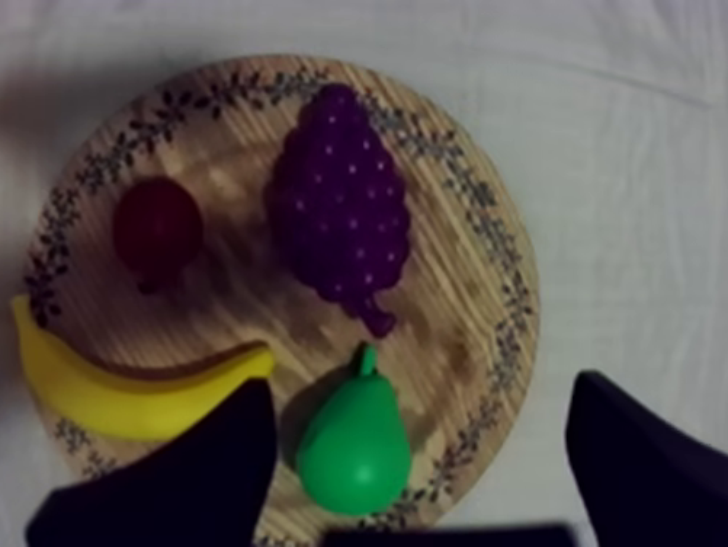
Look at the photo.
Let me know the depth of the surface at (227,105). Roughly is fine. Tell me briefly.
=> Roughly 302 mm.
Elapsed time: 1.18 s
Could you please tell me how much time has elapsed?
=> 1.18 s
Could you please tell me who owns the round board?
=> I can't tell who owns it from the photo.
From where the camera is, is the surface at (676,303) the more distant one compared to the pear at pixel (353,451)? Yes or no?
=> yes
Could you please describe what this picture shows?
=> A round wooden board with a leafy border pattern holds a toy-like yellow banana, a green pear, a bunch of purple grapes and a small dark red round item, with dark gripper parts at the bottom of the view.
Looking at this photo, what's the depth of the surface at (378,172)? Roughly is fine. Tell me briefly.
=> About 289 mm.
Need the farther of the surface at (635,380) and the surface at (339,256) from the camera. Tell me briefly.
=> It's the surface at (635,380).
